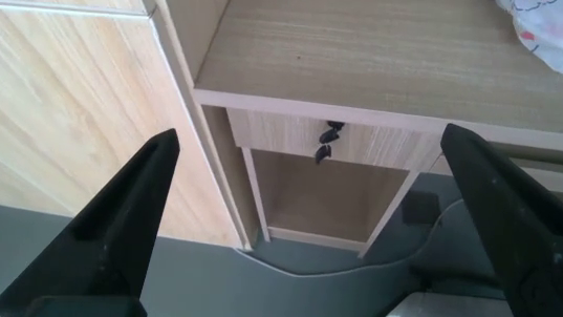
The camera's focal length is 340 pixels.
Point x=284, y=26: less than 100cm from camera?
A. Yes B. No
A
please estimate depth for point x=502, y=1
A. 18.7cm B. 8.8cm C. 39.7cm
C
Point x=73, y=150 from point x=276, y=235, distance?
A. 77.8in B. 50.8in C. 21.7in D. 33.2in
C
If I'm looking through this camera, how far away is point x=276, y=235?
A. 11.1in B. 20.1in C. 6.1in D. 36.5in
D
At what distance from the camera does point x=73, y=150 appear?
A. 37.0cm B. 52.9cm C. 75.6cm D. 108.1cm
B
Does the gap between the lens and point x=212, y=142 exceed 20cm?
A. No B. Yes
B
